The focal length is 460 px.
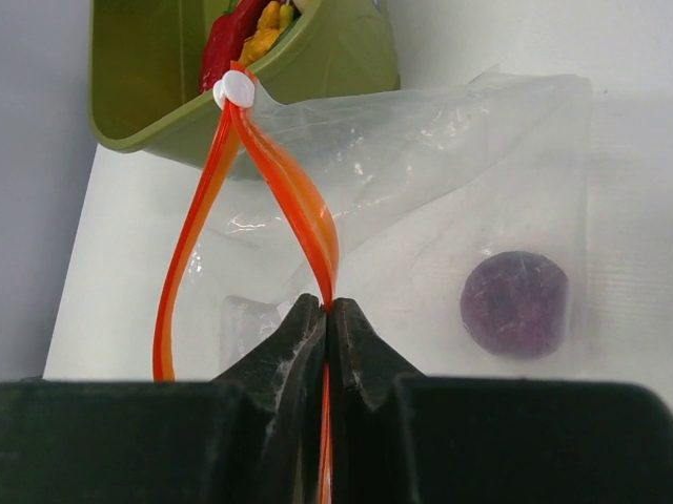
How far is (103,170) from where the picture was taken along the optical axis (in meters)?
0.690

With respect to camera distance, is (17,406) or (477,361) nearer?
(17,406)

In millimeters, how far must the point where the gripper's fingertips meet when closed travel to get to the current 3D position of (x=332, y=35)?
240

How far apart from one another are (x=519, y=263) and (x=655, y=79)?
0.165 metres

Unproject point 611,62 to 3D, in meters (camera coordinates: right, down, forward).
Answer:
(0.213, -0.147, 0.347)

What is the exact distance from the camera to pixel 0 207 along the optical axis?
0.640m

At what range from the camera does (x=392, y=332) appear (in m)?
0.397

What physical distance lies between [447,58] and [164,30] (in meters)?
0.332

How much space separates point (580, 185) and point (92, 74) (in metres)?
0.445

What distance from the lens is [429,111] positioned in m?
0.402

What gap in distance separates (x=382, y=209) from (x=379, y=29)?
5.93 inches

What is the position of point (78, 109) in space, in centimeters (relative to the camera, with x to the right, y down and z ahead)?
(-40.2, -22.2, 69.8)

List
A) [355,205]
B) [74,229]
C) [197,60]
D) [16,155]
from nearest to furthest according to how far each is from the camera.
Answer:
1. [355,205]
2. [197,60]
3. [16,155]
4. [74,229]

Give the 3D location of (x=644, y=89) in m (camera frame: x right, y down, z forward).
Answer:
(0.228, -0.120, 0.332)

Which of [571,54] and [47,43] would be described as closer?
[571,54]

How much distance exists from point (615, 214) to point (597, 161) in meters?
0.044

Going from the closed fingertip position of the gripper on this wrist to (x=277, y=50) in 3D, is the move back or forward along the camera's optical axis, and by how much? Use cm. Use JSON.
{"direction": "forward", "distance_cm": 15.0}

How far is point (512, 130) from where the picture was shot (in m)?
0.373

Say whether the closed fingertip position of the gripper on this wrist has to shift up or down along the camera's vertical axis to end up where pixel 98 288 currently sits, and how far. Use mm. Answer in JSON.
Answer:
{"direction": "down", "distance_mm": 34}

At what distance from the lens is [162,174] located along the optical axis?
611 mm

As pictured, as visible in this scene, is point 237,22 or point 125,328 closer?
point 237,22

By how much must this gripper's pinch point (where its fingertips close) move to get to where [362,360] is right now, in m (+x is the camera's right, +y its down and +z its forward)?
(0.008, 0.004, -0.059)

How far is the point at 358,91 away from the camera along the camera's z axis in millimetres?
382

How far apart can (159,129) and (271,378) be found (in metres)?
0.323

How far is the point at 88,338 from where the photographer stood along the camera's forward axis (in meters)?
0.633

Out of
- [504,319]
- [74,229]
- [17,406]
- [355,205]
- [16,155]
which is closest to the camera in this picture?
[17,406]

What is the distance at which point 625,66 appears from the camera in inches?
13.43
